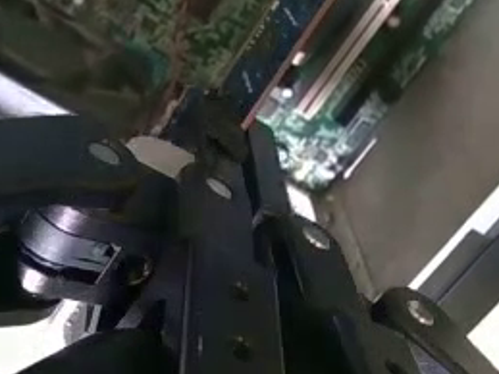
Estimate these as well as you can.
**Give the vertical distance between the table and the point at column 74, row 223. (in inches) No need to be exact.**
5 inches

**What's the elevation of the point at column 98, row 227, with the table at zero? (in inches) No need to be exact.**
5 inches

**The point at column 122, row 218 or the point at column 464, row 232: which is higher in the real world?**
The point at column 122, row 218

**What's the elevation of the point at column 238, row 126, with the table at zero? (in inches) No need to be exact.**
3 inches

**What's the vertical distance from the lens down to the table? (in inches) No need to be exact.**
9 inches

